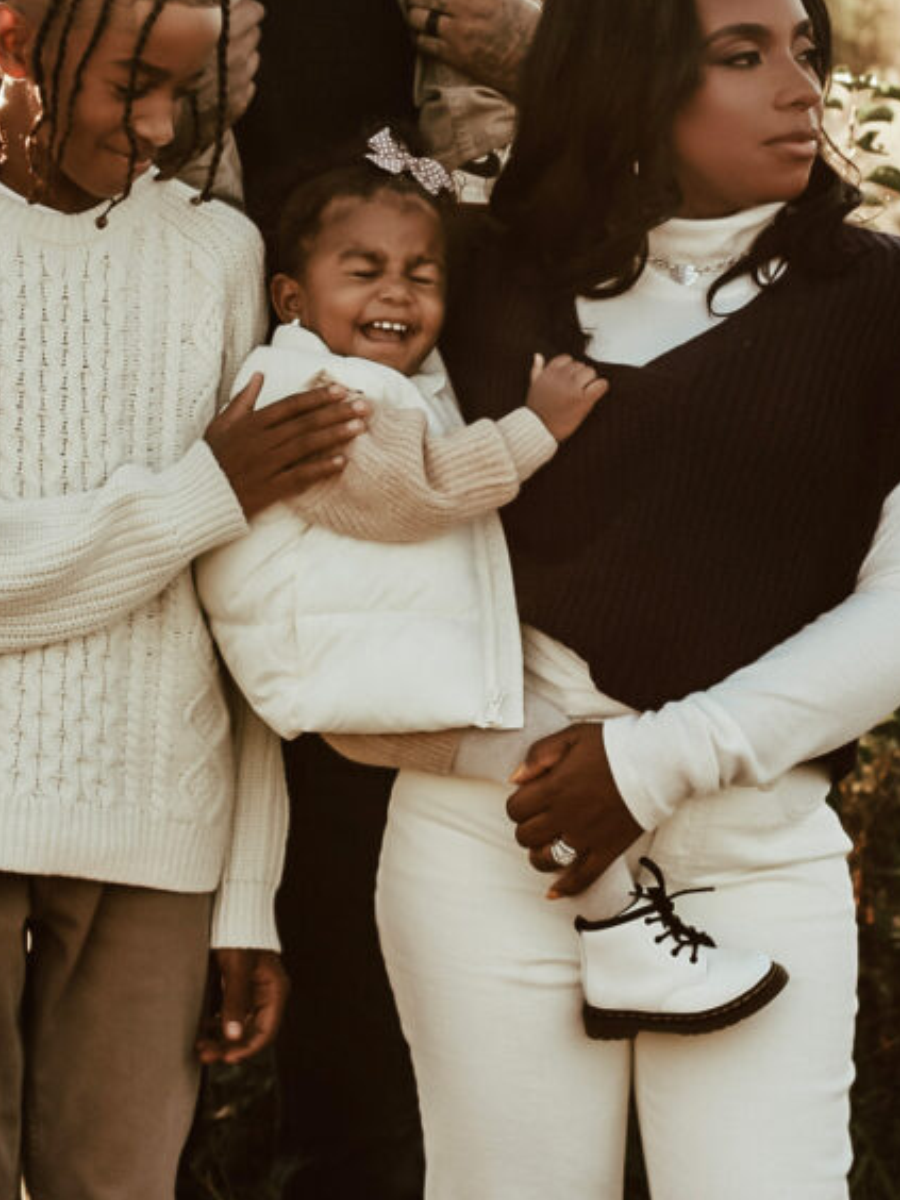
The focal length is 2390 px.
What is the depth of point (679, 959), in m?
2.414
